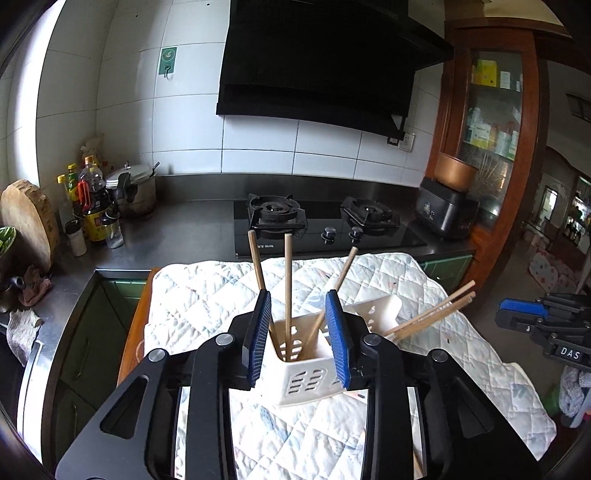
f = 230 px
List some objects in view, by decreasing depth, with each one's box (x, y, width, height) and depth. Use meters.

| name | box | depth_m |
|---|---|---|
| black gas stove | [234, 195, 193, 63] | 0.849 |
| copper-colored pot | [434, 152, 44, 41] | 0.814 |
| glass seasoning jar | [100, 208, 24, 41] | 0.564 |
| wooden chopstick | [383, 292, 93, 48] | 0.275 |
| wooden chopstick | [298, 246, 60, 112] | 0.263 |

